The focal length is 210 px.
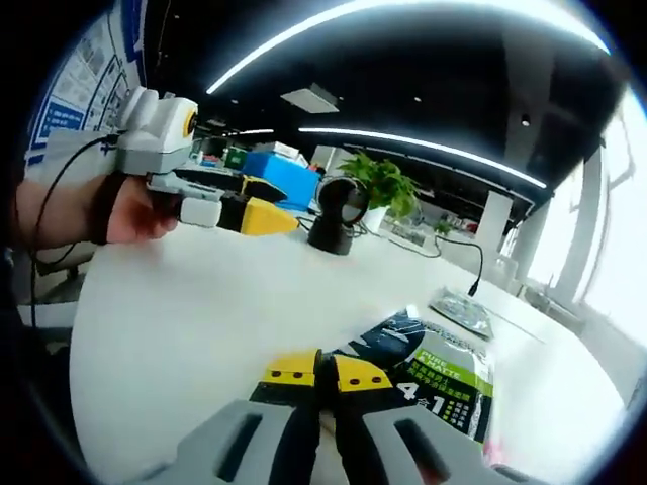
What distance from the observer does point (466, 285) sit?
0.529 meters

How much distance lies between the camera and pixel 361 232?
28.64 inches

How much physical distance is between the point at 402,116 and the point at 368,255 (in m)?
3.766

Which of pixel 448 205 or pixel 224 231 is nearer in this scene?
pixel 224 231

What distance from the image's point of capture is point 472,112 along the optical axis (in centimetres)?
211.3

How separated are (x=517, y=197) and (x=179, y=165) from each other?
585.1 centimetres

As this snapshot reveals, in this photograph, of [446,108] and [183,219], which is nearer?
[183,219]

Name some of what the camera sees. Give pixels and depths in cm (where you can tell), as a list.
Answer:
- dark scanner [339,210]: 36.3 cm
- sheet goods [437,369]: 12.8 cm
- white table [172,333]: 9.3 cm
- blue box [283,172]: 60.9 cm
- green plant [379,184]: 80.5 cm
- black cable [474,288]

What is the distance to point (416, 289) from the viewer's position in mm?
344

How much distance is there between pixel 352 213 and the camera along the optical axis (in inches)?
15.23

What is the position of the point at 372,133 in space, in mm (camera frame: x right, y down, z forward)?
(778, -2474, 4083)

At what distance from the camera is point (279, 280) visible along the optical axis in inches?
8.61

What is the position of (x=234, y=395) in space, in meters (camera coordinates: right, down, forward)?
(-0.050, 0.072, 0.078)

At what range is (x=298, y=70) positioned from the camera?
8.492 feet

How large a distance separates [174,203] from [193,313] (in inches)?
3.27

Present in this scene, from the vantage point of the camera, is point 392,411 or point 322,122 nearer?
point 392,411

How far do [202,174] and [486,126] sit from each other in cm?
358.9

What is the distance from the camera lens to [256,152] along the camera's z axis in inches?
24.55
